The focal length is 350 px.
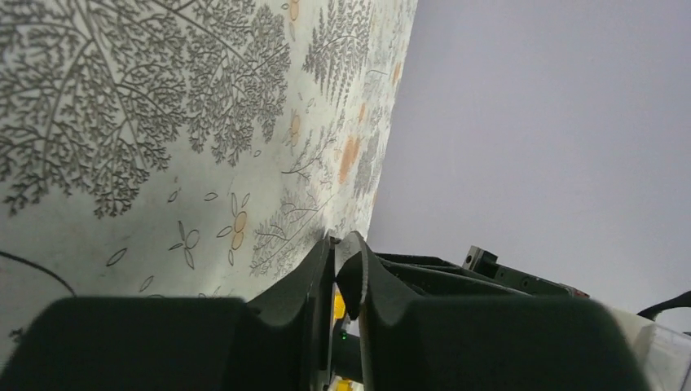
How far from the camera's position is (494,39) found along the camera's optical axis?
0.666 meters

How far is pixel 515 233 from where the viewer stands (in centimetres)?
74.6

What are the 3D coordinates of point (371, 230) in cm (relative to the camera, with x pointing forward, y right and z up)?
(81.3, 5.7, -7.1)

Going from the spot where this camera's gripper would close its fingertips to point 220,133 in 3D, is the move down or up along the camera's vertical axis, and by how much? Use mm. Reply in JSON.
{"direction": "up", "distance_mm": 40}

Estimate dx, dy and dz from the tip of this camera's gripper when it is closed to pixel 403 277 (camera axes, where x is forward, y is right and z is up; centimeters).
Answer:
(3.9, 3.3, -2.3)

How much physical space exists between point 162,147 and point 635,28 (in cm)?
82.1

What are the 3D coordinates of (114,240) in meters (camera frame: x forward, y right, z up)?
(0.080, -0.054, -0.010)

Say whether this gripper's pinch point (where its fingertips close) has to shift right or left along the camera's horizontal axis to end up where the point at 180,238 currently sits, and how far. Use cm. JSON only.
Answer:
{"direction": "left", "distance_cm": 4.8}

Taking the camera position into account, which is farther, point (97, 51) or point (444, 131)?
point (444, 131)

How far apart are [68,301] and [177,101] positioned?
2.63 inches

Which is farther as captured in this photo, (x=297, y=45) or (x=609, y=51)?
(x=609, y=51)

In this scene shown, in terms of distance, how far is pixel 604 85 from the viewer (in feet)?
2.123

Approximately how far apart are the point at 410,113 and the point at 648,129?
1.447 feet

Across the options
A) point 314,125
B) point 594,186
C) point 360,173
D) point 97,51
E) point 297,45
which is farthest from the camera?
point 594,186

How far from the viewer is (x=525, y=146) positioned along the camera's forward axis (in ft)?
2.300

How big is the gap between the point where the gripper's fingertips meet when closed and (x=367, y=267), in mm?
43

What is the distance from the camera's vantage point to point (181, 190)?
99mm

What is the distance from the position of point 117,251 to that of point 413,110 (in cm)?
70.1

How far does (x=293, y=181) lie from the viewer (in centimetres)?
19.5

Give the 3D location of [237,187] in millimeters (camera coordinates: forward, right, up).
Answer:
(132, -42, 4)

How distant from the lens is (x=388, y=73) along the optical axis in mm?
466

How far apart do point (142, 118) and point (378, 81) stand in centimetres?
35.2

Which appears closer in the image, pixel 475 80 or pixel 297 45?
pixel 297 45

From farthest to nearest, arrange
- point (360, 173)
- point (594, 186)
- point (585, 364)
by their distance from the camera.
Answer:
point (594, 186) > point (360, 173) > point (585, 364)

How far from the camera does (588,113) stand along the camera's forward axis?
0.663m

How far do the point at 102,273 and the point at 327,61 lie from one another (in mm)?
162

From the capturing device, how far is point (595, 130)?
2.189 ft
